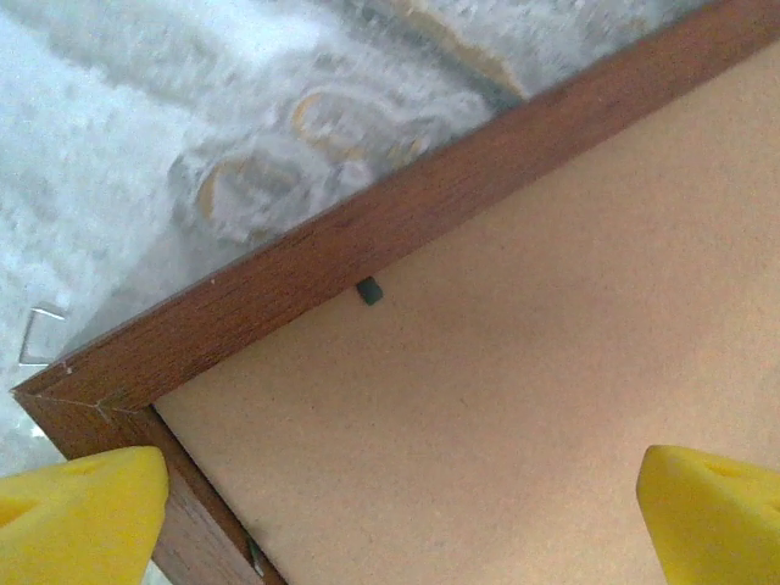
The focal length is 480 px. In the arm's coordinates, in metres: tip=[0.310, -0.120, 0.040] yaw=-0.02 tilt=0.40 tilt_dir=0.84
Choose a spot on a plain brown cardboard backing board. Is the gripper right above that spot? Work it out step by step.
Plain brown cardboard backing board: at (451, 433)
Going straight down, the gripper lands at: (374, 419)
Error right in the image: about 0.021 m
Error up in the image: about -0.006 m
Image right, in the arm's axes = (cos(yaw), sin(yaw)) = (cos(-0.02), sin(-0.02)) = (1.000, -0.020)
Image up, in the arm's axes = (-sin(yaw), cos(yaw)) = (0.020, 1.000)
Move = error right * image right + error up * image up = 0.021 * (1.000, -0.020) + (-0.006) * (0.020, 1.000) = (0.021, -0.006) m
Target = tip + move = (0.310, -0.120) + (0.021, -0.006) = (0.331, -0.126) m
Length of the move = sqrt(0.021^2 + (-0.006)^2) = 0.022 m
Lined up (within 0.02 m)? 0.022 >= 0.02, so no
